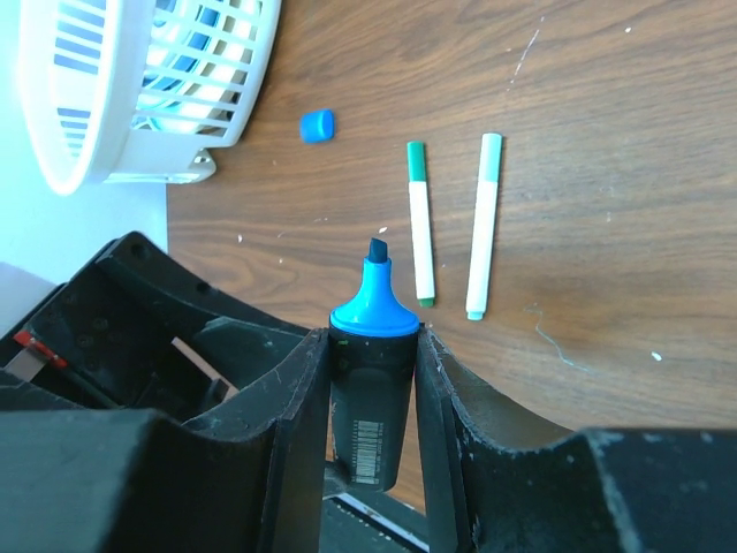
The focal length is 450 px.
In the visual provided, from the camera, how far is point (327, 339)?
0.13 metres

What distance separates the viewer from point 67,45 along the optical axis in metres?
0.59

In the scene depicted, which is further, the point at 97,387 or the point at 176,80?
the point at 176,80

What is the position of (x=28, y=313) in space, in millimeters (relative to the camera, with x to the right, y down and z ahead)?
(-134, 12, 172)

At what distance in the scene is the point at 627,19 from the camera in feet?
0.78

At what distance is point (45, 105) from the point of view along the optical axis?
586mm

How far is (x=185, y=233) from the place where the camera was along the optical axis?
0.64 m

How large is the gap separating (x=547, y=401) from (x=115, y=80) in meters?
0.41

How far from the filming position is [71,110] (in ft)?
1.99

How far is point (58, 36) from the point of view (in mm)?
577

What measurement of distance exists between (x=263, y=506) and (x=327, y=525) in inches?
17.40

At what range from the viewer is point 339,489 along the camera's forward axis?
0.16 metres

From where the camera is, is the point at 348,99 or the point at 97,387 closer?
the point at 97,387

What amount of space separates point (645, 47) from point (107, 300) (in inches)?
11.32

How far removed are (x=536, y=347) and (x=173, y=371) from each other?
0.688 feet

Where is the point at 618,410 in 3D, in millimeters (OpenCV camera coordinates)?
(136, 72, 254)

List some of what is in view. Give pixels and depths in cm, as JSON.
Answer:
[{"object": "blue-tipped marker", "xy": [374, 312], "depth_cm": 13.3}, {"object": "blue cap", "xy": [317, 126], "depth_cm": 39.9}, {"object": "white basket", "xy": [105, 104], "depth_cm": 37.1}]
